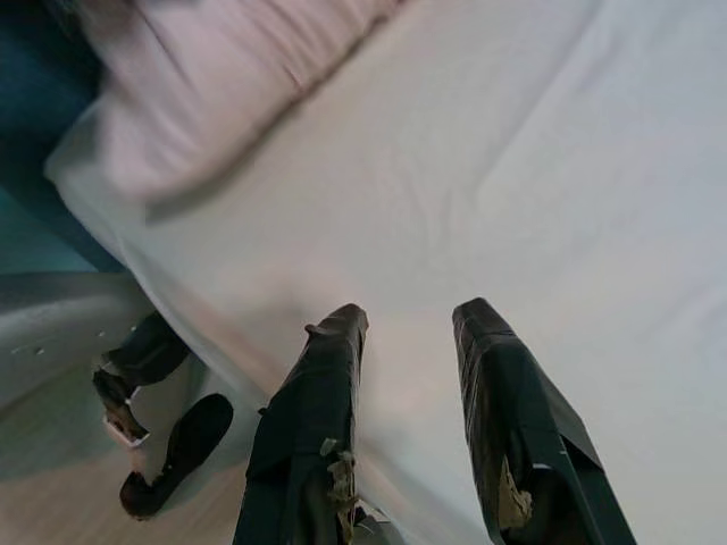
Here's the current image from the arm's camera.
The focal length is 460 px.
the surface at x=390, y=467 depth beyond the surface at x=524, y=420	0.199 metres
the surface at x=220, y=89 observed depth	0.310 metres
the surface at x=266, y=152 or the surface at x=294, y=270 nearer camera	the surface at x=294, y=270
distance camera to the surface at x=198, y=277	0.343 metres
